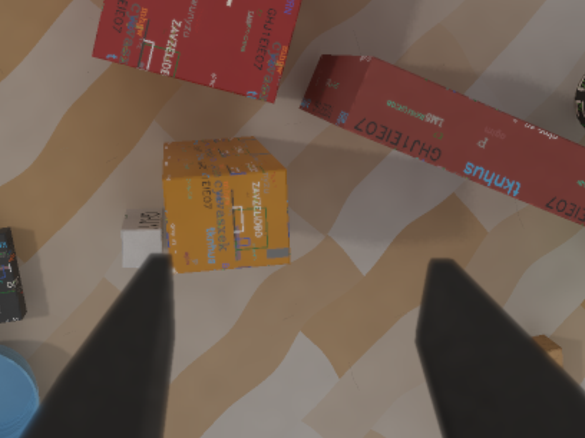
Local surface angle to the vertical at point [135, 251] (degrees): 90
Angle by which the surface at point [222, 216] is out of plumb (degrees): 90
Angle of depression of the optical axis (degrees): 73
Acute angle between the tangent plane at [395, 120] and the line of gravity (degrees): 90
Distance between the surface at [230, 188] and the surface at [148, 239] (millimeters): 94
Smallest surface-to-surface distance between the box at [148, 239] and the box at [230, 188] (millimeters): 5
